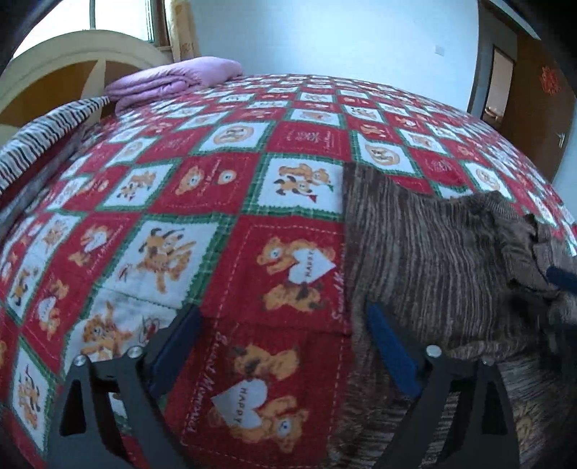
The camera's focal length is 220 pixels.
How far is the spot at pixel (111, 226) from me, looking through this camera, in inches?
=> About 6.6 in
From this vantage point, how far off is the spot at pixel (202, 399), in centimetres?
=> About 8.3 cm
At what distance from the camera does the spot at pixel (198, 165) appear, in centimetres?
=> About 22.2 cm
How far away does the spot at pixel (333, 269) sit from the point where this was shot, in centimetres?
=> About 13.2 cm
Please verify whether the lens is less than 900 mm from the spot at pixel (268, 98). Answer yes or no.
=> Yes
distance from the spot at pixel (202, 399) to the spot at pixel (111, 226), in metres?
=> About 0.179 m
